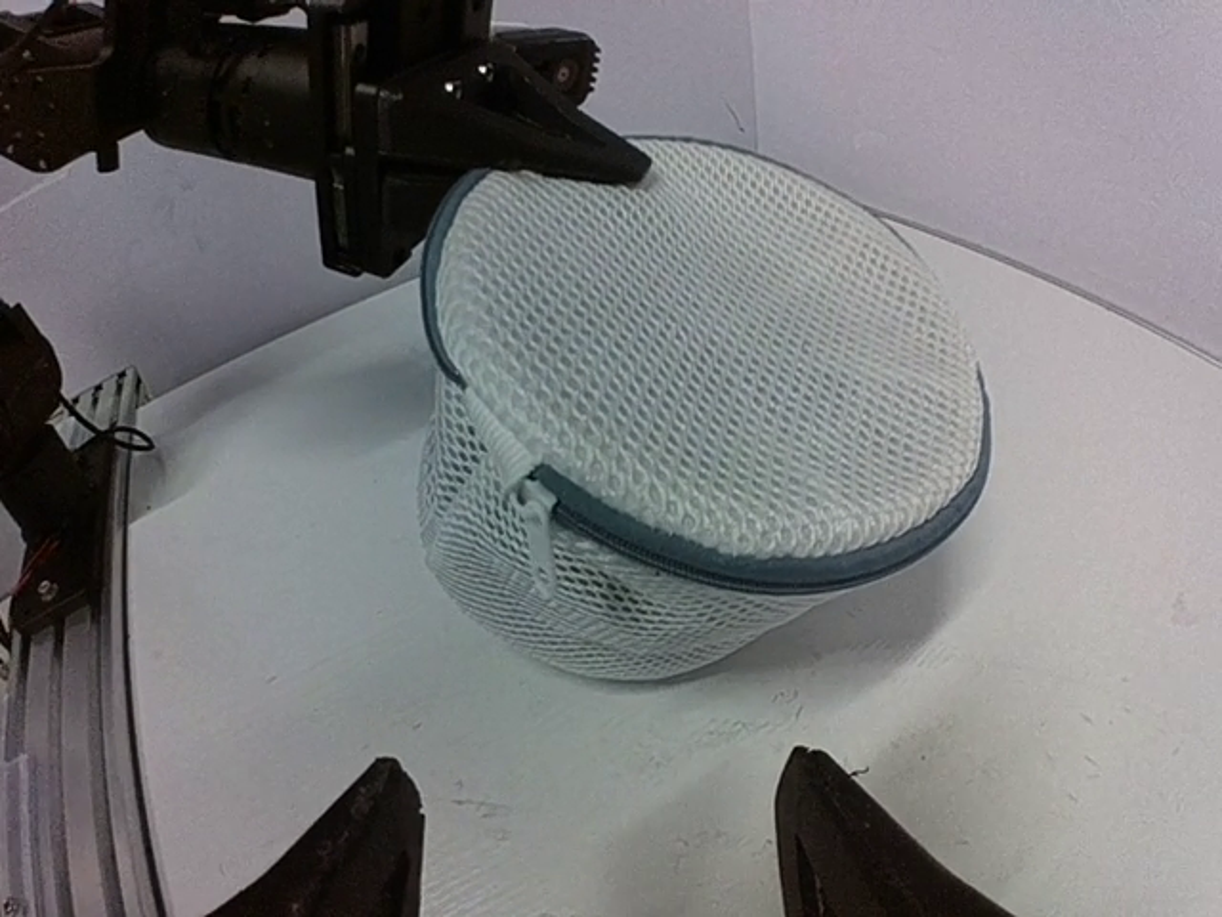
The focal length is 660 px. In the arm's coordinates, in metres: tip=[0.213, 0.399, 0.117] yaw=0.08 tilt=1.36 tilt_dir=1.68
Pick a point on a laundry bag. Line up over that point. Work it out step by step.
Laundry bag: pixel (711, 415)
Going straight down, the gripper lands: below the image
Error right in the image ≈ 0.026 m
Error up in the image ≈ 0.079 m
Image right, in the arm's axes = (cos(yaw), sin(yaw)) = (cos(0.08), sin(0.08)) = (0.997, 0.080)
Image up, in the arm's axes = (-sin(yaw), cos(yaw)) = (-0.080, 0.997)
Move = error right × image right + error up × image up = 0.026 × (0.997, 0.080) + 0.079 × (-0.080, 0.997) = (0.020, 0.081) m
New position = tip + move = (0.213, 0.399) + (0.020, 0.081) = (0.233, 0.480) m
Distance to move = √(0.020² + 0.081²) = 0.083 m
Lined up already (within 0.02 m)? 0.083 ≥ 0.02, so no
